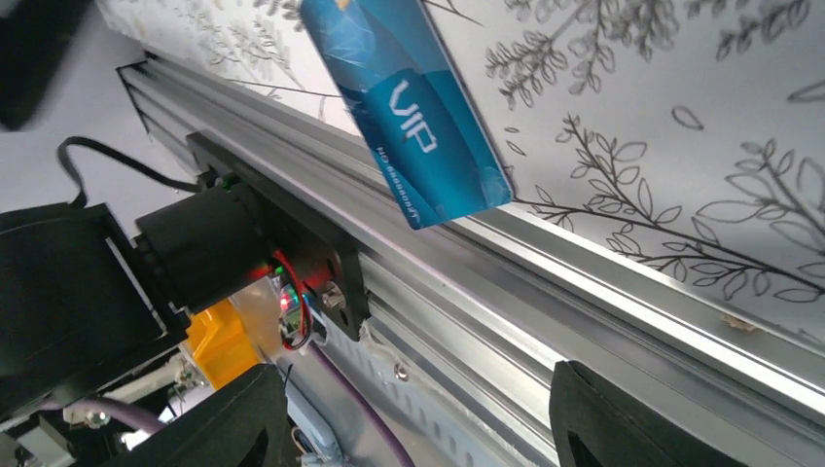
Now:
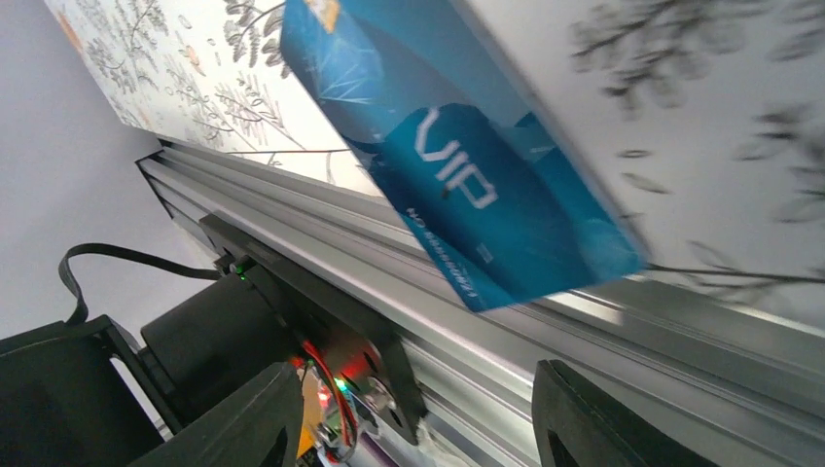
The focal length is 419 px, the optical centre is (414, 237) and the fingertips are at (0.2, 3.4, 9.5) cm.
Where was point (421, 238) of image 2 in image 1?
[384, 171]
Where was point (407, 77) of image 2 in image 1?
[390, 55]
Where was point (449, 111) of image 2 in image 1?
[414, 84]
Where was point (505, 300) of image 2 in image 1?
[434, 220]
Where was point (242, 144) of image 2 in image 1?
[246, 75]
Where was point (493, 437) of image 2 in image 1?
[421, 334]
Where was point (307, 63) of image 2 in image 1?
[319, 26]
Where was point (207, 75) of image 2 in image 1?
[224, 10]
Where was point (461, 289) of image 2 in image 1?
[407, 211]
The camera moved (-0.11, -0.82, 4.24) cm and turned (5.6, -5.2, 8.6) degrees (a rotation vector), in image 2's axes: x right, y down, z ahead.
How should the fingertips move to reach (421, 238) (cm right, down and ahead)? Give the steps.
Match in image 1: (384, 171)
Lens distortion: small
With the camera's turn undone = (384, 171) rotated by (-5.6, 5.2, -8.6) degrees = (416, 215)
Shift in y = 215 - 238 = -23 px
Pixels from centre = 215 - 237 = -22 px
Depth = (focal length · move down - pixels from centre · move ahead) / shift = (419 · (-0.82) - (-22) · 4.24) / (-23) = (-343.58 - (-93.28)) / (-23) = -250.3 / (-23) = 10.9 cm
Right of the camera = (x - centre x) · depth / focal length = (421 - 414) · 10.9 / 419 = 0.2 cm
Down from the camera = (y - centre y) · depth / focal length = (238 - 237) · 10.9 / 419 = 0.0 cm
From the fingertips = (right, down, depth) - fingertips = (0.2, 0.0, 10.9) - (0.2, 3.4, 9.5) = (0.0, -3.4, 1.4) cm
If I closed now, would that point be between the fingertips? no
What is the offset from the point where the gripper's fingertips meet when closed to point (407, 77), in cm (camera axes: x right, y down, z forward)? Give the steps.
Match in image 1: (390, 55)
Lens distortion: small
With the camera's turn undone = (390, 55) rotated by (-5.6, 5.2, -8.6) degrees = (405, 105)
Shift in y = 105 - 77 = 28 px
Pixels from centre = 105 - 237 = -132 px
Depth = (focal length · move down - pixels from centre · move ahead) / shift = (419 · (-0.82) - (-132) · 4.24) / 28 = (-343.58 - (-559.68)) / 28 = 216.1 / 28 = 7.7 cm
Right of the camera = (x - centre x) · depth / focal length = (407 - 414) · 7.7 / 419 = -0.1 cm
Down from the camera = (y - centre y) · depth / focal length = (77 - 237) · 7.7 / 419 = -2.9 cm
From the fingertips = (right, down, depth) - fingertips = (-0.1, -2.9, 7.7) - (0.2, 3.4, 9.5) = (-0.3, -6.3, -1.8) cm
If I closed now, would that point be between the fingertips? no
